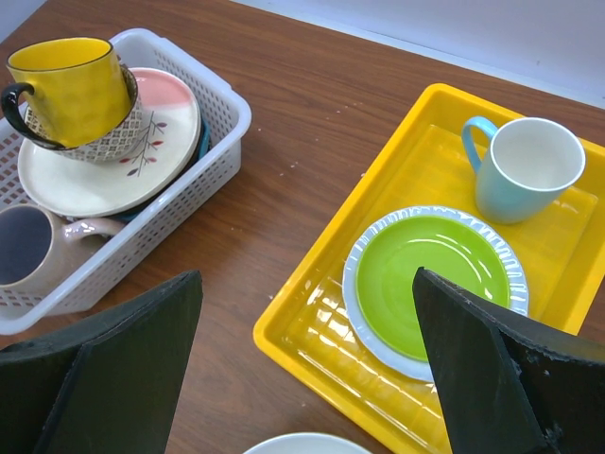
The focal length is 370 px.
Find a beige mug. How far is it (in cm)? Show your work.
Pixel: (43, 248)
Edge pixels: (51, 290), (61, 220)
Size in the image = √((61 - 51)² + (290 - 220)²) = 71 px
Real size ≈ 7.2 cm
Depth = focal length · real size / size in the image = 370 · 7.2 / 71 = 37.5 cm
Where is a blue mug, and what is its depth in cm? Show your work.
Pixel: (534, 158)
Edge pixels: (517, 119), (537, 211)
Size in the image = √((537 - 517)² + (211 - 119)²) = 94 px
Real size ≈ 9.3 cm
Depth = focal length · real size / size in the image = 370 · 9.3 / 94 = 36.6 cm
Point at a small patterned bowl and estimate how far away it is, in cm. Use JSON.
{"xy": [118, 141], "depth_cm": 36.5}
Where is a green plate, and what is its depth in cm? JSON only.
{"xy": [436, 243], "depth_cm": 40.5}
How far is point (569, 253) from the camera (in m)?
0.406
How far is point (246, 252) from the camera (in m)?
0.462
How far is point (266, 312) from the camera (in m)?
0.366
